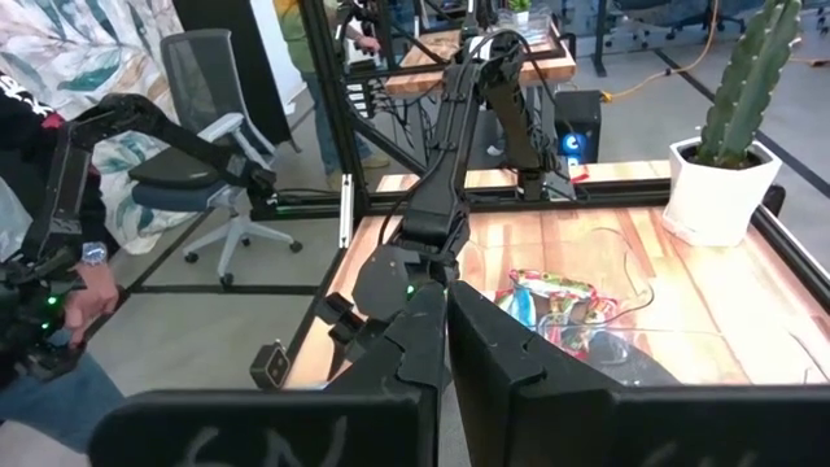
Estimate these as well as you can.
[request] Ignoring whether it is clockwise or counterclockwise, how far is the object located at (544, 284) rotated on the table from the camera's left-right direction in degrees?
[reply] 9°
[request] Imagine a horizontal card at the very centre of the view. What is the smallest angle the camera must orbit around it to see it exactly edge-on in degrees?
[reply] 35°
